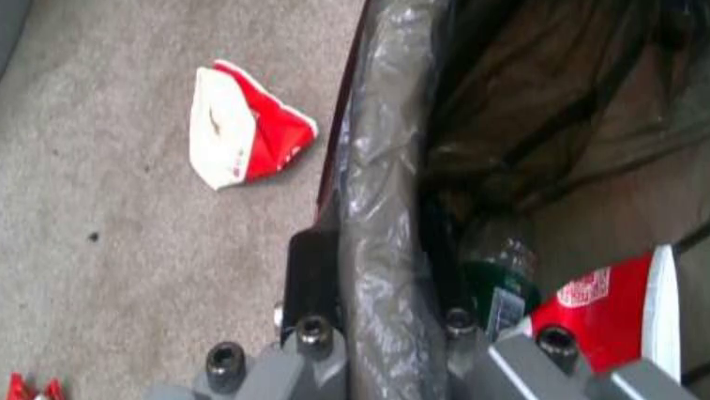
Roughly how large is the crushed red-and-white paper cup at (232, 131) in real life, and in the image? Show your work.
Real span ≈ 12.5 cm
Edge pixels: (193, 103), (282, 168)
Apparent span = sqrt((282 - 193)^2 + (168 - 103)^2) = 110 px
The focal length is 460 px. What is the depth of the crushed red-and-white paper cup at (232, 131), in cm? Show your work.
Distance from the camera = focal length * real span / apparent span = 460 * 12.5 / 110 = 52.3 cm
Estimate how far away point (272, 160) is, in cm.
51.8
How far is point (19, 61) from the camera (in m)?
0.659
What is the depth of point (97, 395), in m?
0.470
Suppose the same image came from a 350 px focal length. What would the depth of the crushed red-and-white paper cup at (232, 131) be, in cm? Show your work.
Distance from the camera = focal length * real span / apparent span = 350 * 12.5 / 110 = 39.8 cm
